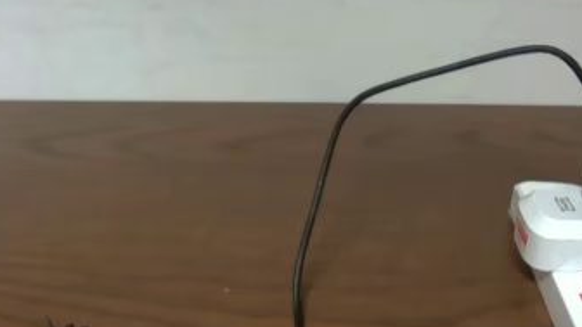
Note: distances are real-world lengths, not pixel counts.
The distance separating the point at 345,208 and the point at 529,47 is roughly 271 millimetres.
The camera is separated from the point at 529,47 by 549 millimetres.
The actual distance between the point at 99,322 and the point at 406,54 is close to 405 millimetres.
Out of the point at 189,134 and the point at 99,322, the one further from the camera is the point at 189,134.
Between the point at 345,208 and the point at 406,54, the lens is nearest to the point at 345,208.
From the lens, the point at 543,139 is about 514 millimetres away.
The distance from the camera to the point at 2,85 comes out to 674 millimetres.
